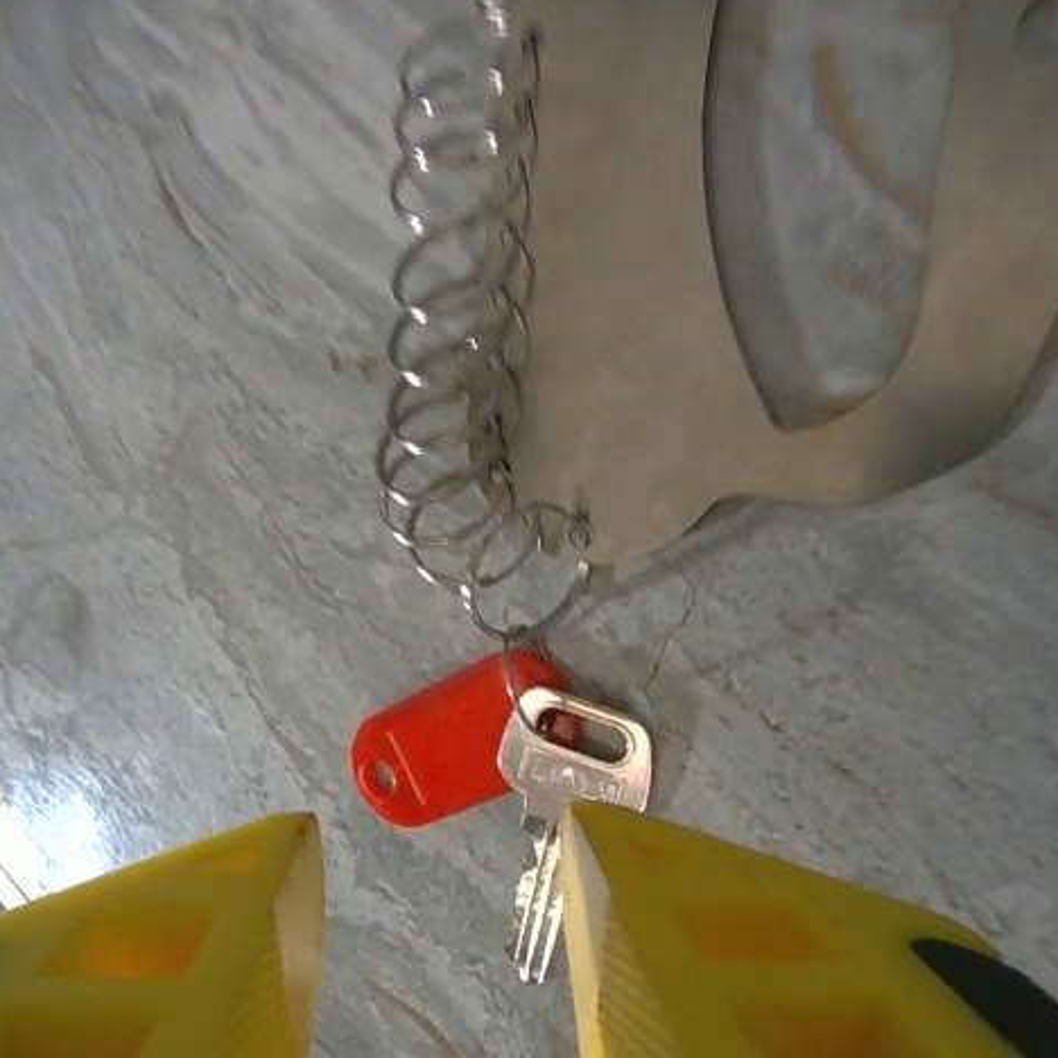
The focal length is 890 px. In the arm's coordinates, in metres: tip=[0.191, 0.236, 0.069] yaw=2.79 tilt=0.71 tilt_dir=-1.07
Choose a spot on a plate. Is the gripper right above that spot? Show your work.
Plate: pixel (634, 270)
Where the gripper would land: (627, 737)
Gap right in the picture ≈ 0.003 m
Gap up in the picture ≈ 0.073 m
Picture right, in the arm's axes = (cos(yaw), sin(yaw)) = (cos(2.79), sin(2.79)) = (-0.939, 0.344)
Picture up, in the arm's axes = (-sin(yaw), cos(yaw)) = (-0.344, -0.939)
Move = gap right × picture right + gap up × picture up = 0.003 × (-0.939, 0.344) + 0.073 × (-0.344, -0.939) = (-0.028, -0.068) m
Target = tip + move = (0.191, 0.236) + (-0.028, -0.068) = (0.163, 0.168) m
Distance to move = √((-0.028)² + (-0.068)²) = 0.074 m
Lined up (within 0.02 m)? 0.074 ≥ 0.02, so no
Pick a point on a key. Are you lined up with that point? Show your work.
Key: pixel (570, 774)
Where the gripper would land: (627, 737)
Gap right in the picture ≈ -0.010 m
Gap up in the picture ≈ -0.007 m
Picture right, in the arm's axes = (cos(yaw), sin(yaw)) = (cos(2.79), sin(2.79)) = (-0.939, 0.344)
Picture up, in the arm's axes = (-sin(yaw), cos(yaw)) = (-0.344, -0.939)
Move = gap right × picture right + gap up × picture up = -0.010 × (-0.939, 0.344) + (-0.007) × (-0.344, -0.939) = (0.012, 0.003) m
Target = tip + move = (0.191, 0.236) + (0.012, 0.003) = (0.203, 0.239) m
Distance to move = √(0.012² + 0.003²) = 0.012 m
Lined up (within 0.02 m)? 0.012 < 0.02, so yes
